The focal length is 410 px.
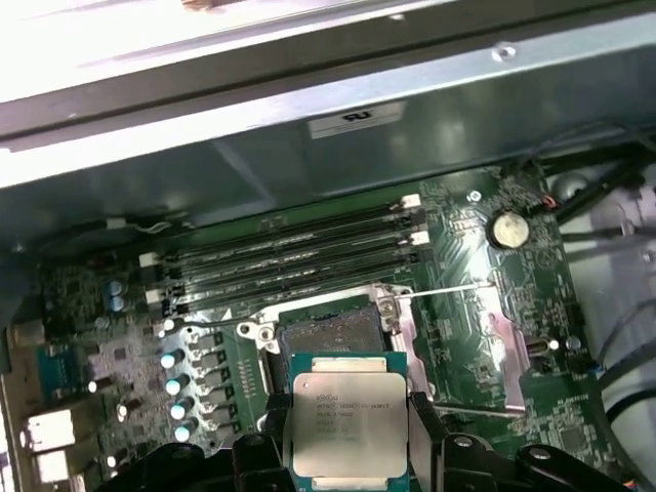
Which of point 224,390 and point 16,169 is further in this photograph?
point 224,390

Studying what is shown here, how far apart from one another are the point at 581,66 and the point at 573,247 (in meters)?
0.18

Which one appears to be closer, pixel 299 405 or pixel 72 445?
pixel 299 405

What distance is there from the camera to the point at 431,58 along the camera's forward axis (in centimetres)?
8.9

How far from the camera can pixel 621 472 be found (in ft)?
0.73

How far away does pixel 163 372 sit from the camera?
0.23m

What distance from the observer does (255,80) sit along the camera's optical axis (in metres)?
0.09

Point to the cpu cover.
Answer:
(500, 343)

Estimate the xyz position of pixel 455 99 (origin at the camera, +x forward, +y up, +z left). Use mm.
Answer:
(124, 46, -40)

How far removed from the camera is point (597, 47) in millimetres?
88

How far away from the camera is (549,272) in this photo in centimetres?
23.4

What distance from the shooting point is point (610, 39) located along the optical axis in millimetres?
88

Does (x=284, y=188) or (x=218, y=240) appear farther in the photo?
(x=218, y=240)

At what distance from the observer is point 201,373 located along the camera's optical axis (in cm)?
23.3

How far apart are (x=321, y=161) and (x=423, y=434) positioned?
4.16 inches

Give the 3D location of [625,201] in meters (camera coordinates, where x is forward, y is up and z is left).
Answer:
(0.251, 0.030, -0.187)

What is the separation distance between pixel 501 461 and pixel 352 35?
11.3cm

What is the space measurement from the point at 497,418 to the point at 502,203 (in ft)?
0.40
